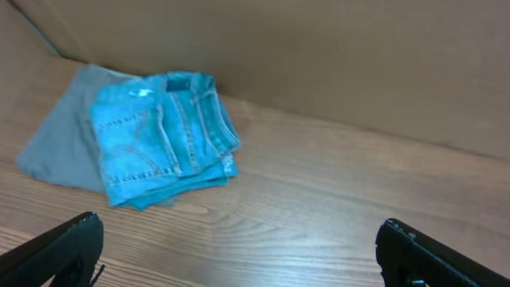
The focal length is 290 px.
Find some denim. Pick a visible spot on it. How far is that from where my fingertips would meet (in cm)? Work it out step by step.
Where the fingertips would meet: pixel (239, 229), depth ≈ 9.5 cm
Denim: pixel (168, 140), depth ≈ 50.2 cm
Ahead = object depth − fingertip depth = 50.2 − 9.5 = 40.7 cm
Right of the fingertips ≈ -12.8 cm
Down from the fingertips ≈ -1.0 cm
Total distance = √(ahead² + right² + down²) = √(40.7² + (-12.8)² + (-1.0)²) = 42.7 cm
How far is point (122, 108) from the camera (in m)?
0.535
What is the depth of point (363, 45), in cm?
44.1
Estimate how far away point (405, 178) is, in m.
0.600
